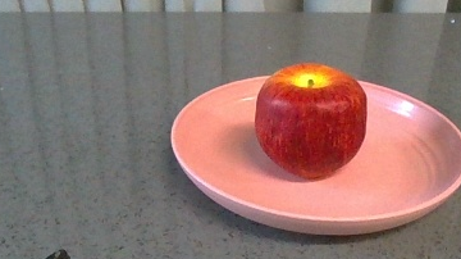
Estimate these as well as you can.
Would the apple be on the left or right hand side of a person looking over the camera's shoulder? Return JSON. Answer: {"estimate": "right"}
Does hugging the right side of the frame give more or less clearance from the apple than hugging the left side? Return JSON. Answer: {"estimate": "less"}
